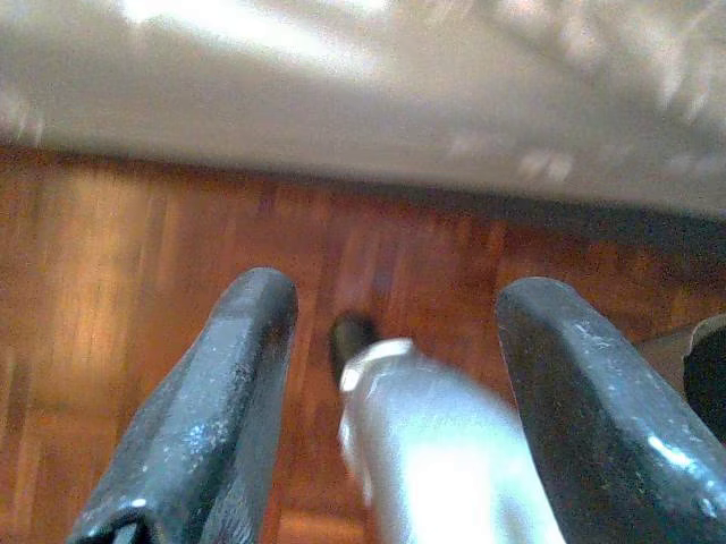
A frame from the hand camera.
1. depth check: the surface at [606, 507] vs the surface at [201, 223], which is farther
The surface at [201, 223].
2. depth check: the surface at [574, 311] vs the surface at [590, 18], which is farther
The surface at [590, 18].
3. depth check: the surface at [300, 390] vs the surface at [288, 315], which is farther
The surface at [300, 390].
4. What's the distance from my viewpoint to the surface at [496, 27]? Give it in cm. Round it. Spell it out.
Twenty centimetres.
5. Tell me how far it is between the surface at [201, 223] and the surface at [288, 315]. Give it in cm. Round it. Spell it out.
Sixty centimetres.
6. how far between the surface at [496, 27] and the surface at [606, 507]
Give it in cm. Round it. Spell it out.
Nineteen centimetres.
